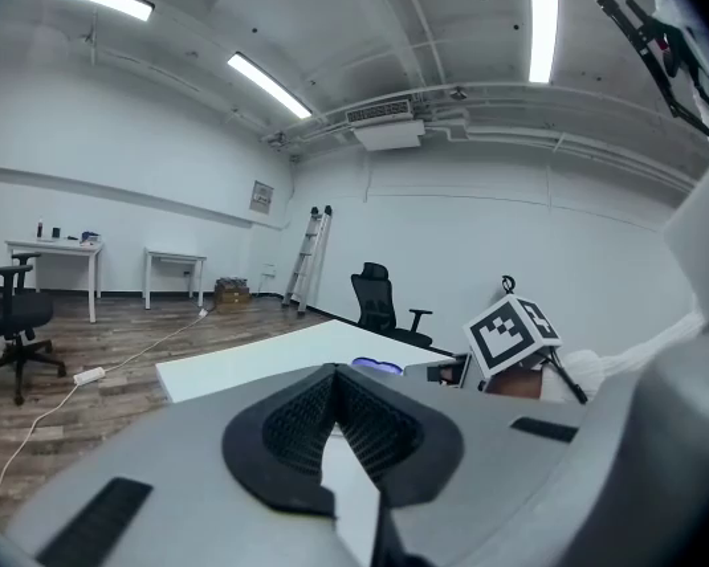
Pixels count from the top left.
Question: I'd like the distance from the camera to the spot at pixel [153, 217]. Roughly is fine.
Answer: 181 centimeters

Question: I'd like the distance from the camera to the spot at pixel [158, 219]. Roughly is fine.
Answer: 187 centimeters

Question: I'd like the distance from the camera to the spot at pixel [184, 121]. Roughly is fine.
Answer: 168 centimeters

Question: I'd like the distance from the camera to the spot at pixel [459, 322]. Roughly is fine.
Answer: 236 centimeters

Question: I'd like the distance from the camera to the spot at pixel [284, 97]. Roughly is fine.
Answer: 161 centimeters

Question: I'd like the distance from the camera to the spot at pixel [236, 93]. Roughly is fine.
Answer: 182 centimeters

